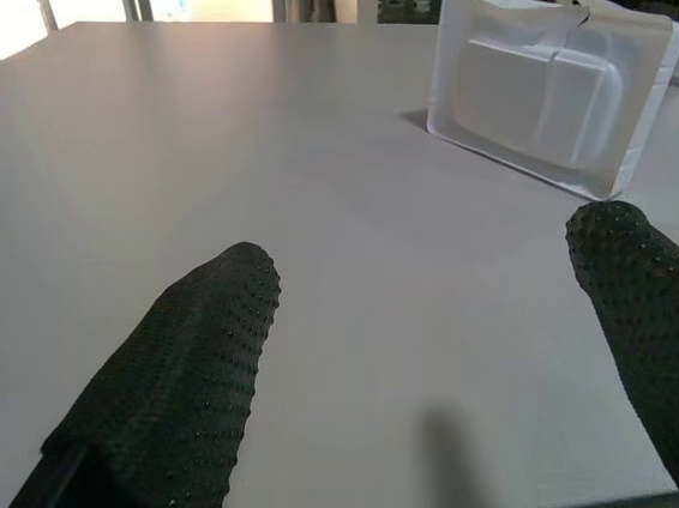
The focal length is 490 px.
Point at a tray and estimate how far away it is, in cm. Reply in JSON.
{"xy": [546, 89], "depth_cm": 28.0}
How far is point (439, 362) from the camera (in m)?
0.175
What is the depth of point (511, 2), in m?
0.287
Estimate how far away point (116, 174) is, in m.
0.287
